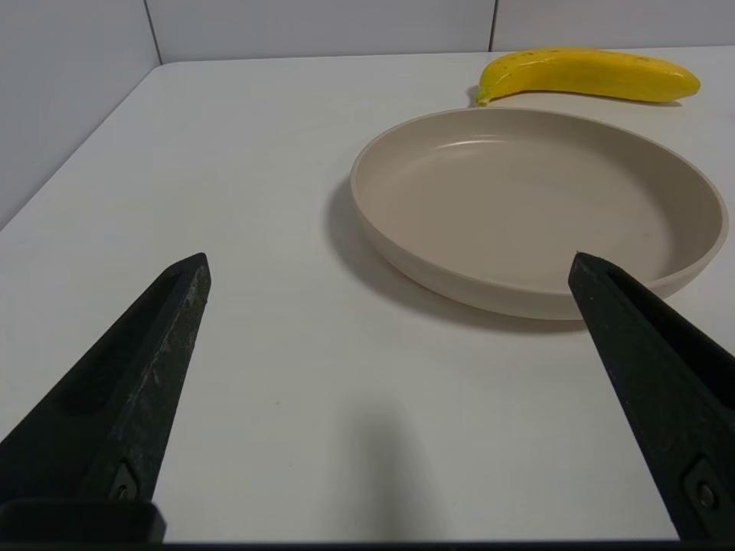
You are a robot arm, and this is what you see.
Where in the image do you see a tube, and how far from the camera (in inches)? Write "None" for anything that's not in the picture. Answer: None
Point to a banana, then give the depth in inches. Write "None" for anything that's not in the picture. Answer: (x=586, y=75), 18.5 inches
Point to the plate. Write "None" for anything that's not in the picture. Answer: (x=701, y=252)
